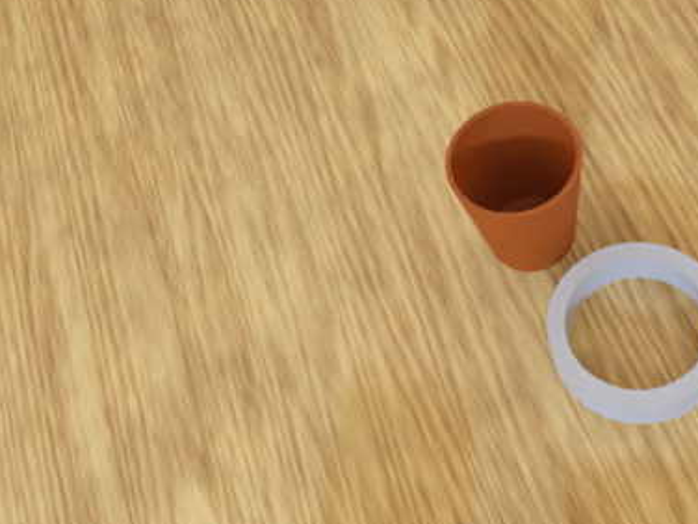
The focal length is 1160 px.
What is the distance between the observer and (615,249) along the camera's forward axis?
2.085 feet

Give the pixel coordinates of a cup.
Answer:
[518,177]

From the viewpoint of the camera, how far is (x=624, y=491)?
1.969 feet

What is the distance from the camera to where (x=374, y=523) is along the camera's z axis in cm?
62.6

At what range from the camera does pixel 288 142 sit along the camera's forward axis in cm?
75.6

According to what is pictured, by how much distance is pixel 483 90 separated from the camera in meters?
0.736
